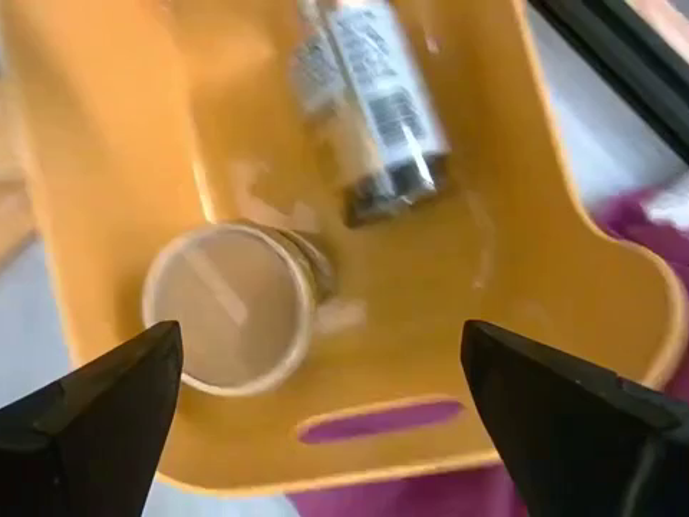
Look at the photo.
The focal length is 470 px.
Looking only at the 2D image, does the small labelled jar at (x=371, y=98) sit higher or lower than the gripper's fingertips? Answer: In the 2D image, the small labelled jar at (x=371, y=98) appears higher than the gripper's fingertips.
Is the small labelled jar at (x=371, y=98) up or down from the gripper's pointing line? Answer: To aim directly at the small labelled jar at (x=371, y=98), the end effector must shift, in its own frame, up.
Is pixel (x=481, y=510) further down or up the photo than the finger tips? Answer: In the photo, pixel (x=481, y=510) appears further down.
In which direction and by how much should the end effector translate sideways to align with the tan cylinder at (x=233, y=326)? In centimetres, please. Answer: Seen from the wrist camera, the tan cylinder at (x=233, y=326) is offset from the fingertips by 3 centimetres to the left.
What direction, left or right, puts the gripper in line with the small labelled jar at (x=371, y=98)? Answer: To reach the small labelled jar at (x=371, y=98), the hand has to go right.
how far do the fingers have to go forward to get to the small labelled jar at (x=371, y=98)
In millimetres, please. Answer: Only counting the approach direction, the small labelled jar at (x=371, y=98) is forward of the fingertip plane by 105 millimetres.
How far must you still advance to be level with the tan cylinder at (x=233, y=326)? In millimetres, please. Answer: For the fingertips to be even with the tan cylinder at (x=233, y=326), the arm must advance 40 millimetres.
